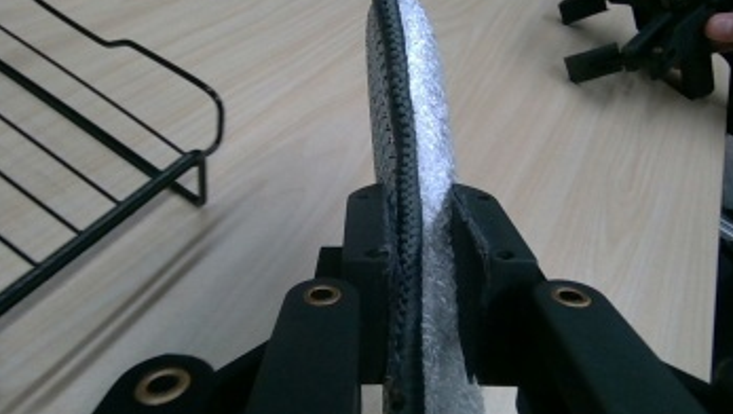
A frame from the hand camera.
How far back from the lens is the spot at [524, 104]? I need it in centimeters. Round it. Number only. 35
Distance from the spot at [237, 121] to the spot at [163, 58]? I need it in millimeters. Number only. 68
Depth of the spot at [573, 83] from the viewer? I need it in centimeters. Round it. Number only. 38
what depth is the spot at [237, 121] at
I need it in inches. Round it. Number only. 11
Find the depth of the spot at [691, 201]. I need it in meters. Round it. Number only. 0.33
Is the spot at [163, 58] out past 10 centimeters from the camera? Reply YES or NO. YES
